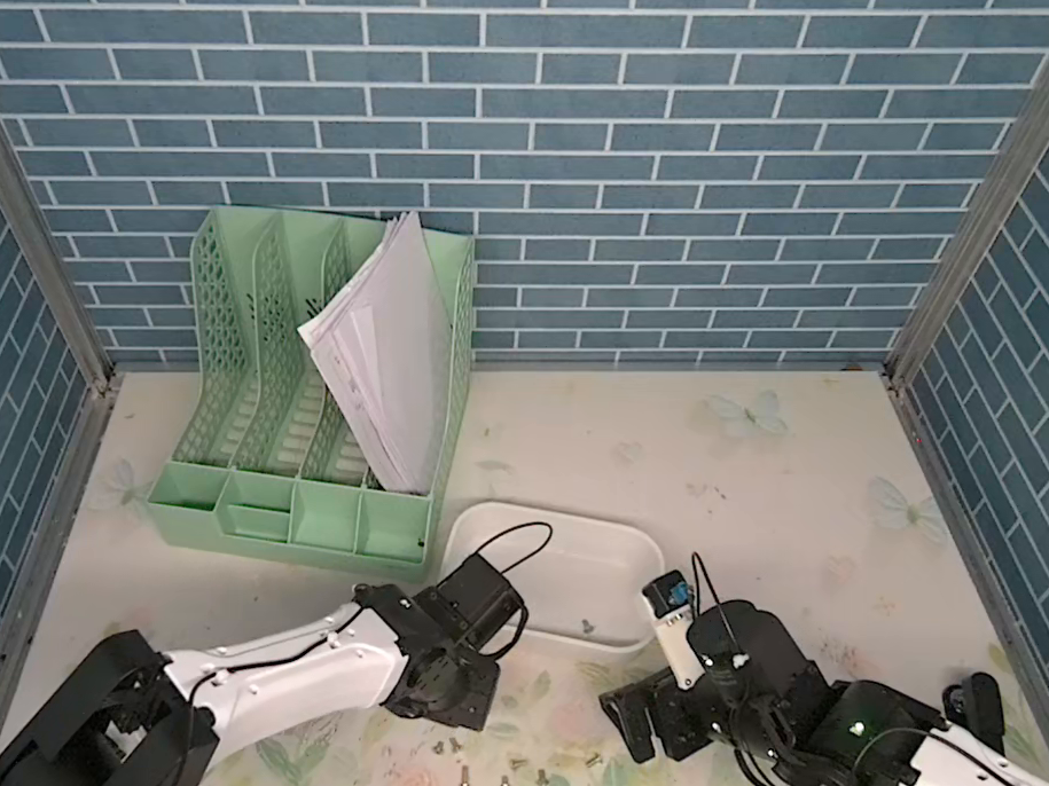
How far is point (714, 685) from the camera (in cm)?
62.9
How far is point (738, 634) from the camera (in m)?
0.609
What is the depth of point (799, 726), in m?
0.601
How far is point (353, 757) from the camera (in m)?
0.876
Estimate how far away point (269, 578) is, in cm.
100.2
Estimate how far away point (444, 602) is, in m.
0.701
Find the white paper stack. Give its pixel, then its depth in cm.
(380, 344), 92.3 cm
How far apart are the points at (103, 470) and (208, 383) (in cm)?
19.3
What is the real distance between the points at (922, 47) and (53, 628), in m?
1.175
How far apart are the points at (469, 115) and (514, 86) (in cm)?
6.1
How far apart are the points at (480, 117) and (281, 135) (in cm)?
23.4
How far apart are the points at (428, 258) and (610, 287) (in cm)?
27.6
